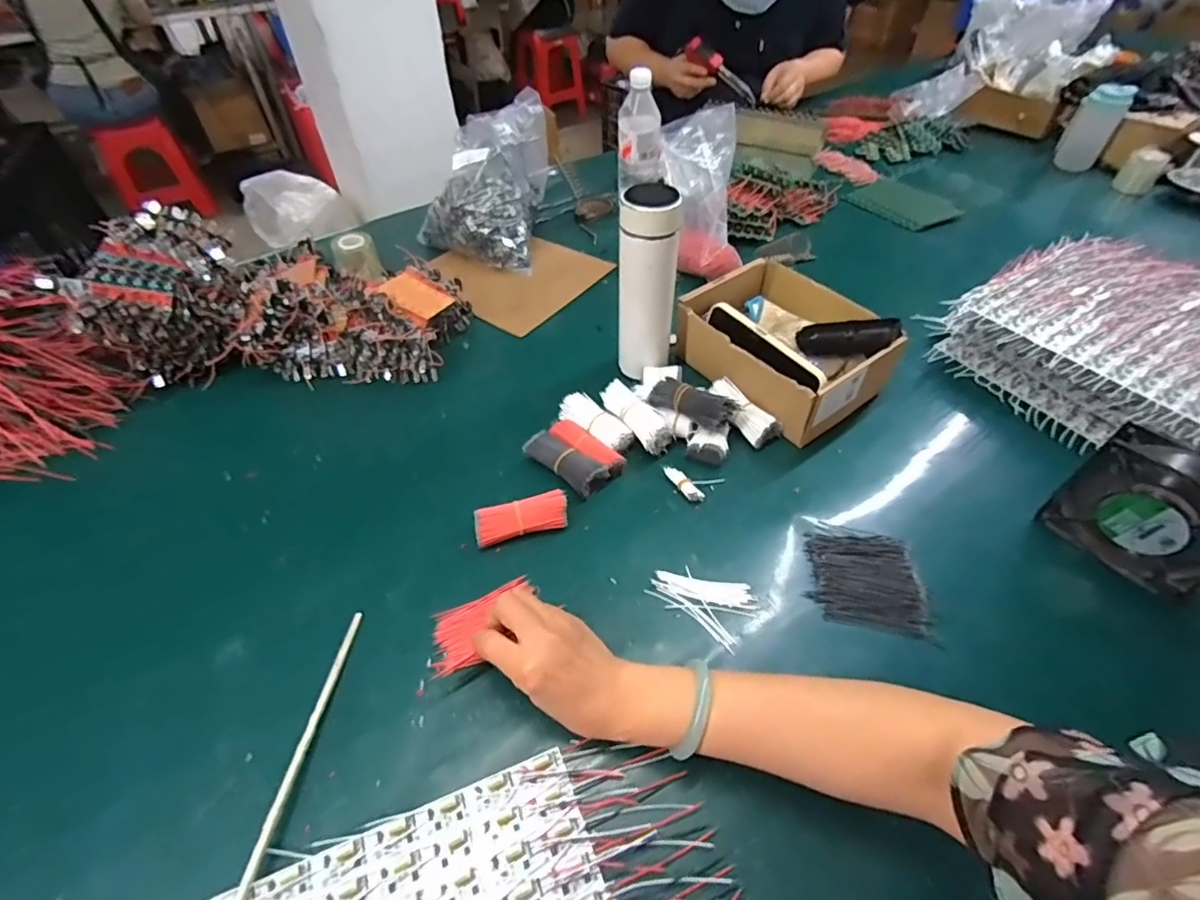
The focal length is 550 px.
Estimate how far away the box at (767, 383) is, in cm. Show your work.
Endpoints: (708, 283), (868, 403)
True size ≈ 24.8 cm
Apparent size = √((868 − 708)² + (403 − 283)²) = 200 px
Depth = focal length × true size / apparent size = 550 × 24.8 / 200 = 68.2 cm
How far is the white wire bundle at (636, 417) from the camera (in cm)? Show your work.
Endpoints: (607, 385), (667, 447)
True size ≈ 9.9 cm
Apparent size = √((667 − 607)² + (447 − 385)²) = 86 px
Depth = focal length × true size / apparent size = 550 × 9.9 / 86 = 63.3 cm
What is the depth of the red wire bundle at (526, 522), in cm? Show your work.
Endpoints: (475, 530), (567, 506)
True size ≈ 9.5 cm
Apparent size = √((567 − 475)² + (530 − 506)²) = 95 px
Depth = focal length × true size / apparent size = 550 × 9.5 / 95 = 55.0 cm
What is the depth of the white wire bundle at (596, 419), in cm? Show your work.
Endpoints: (561, 401), (633, 442)
True size ≈ 9.6 cm
Apparent size = √((633 − 561)² + (442 − 401)²) = 83 px
Depth = focal length × true size / apparent size = 550 × 9.6 / 83 = 63.6 cm
